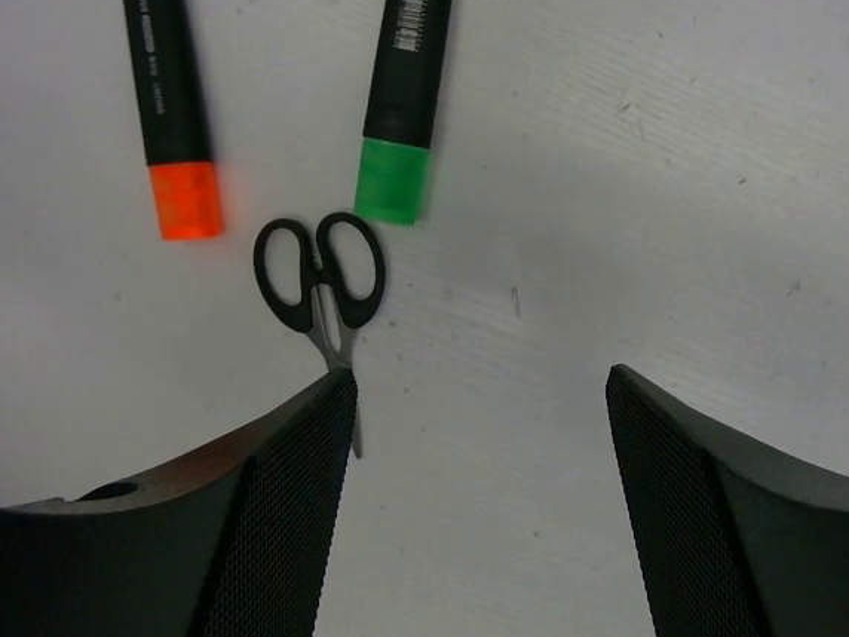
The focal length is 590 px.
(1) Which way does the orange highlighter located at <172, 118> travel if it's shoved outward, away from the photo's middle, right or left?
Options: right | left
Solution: left
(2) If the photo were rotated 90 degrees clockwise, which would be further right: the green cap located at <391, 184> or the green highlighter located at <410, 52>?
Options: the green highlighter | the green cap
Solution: the green highlighter
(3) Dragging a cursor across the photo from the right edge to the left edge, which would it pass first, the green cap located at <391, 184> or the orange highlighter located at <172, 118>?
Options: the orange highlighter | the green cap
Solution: the green cap
